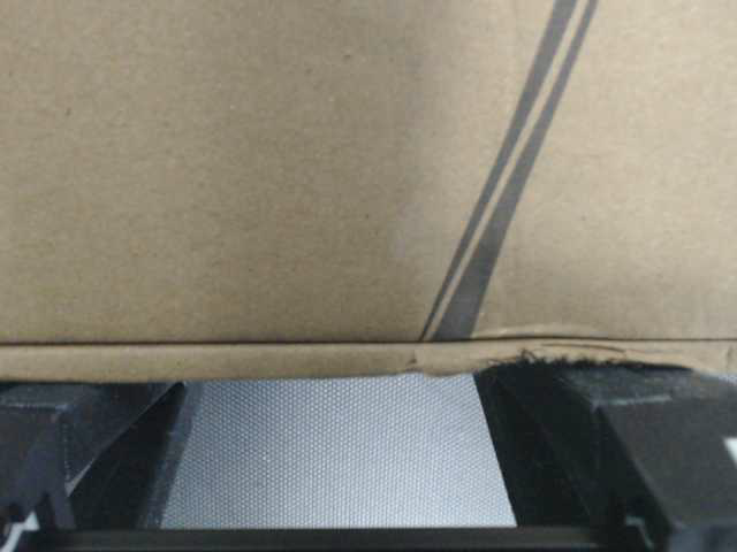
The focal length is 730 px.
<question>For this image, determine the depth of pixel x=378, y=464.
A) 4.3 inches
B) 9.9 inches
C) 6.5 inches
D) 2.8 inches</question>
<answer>C</answer>
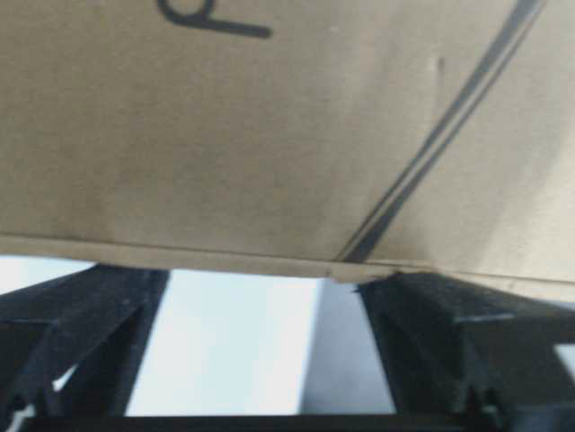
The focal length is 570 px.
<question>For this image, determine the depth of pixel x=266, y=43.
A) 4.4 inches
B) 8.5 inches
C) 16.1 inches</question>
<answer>A</answer>
